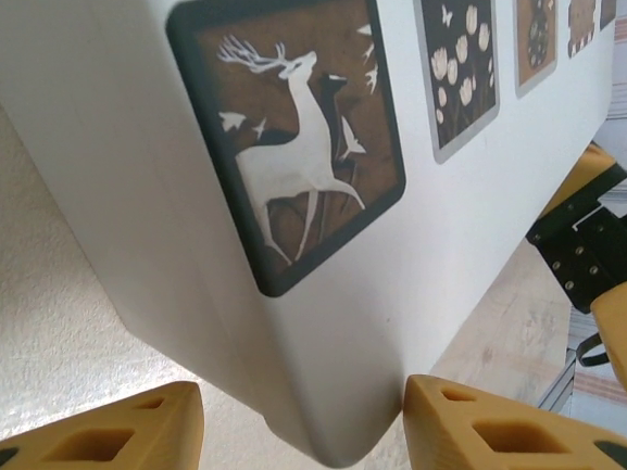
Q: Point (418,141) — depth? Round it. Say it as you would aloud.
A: Three inches
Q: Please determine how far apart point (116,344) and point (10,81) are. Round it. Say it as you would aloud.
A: Three inches
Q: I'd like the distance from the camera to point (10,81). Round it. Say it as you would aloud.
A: Three inches
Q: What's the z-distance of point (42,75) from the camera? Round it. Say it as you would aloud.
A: Three inches
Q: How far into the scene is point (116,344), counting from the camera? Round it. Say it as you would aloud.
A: Five inches
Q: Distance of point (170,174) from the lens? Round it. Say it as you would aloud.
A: Two inches
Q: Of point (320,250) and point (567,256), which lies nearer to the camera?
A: Point (320,250)
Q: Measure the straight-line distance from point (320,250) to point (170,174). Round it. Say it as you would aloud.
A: One inch
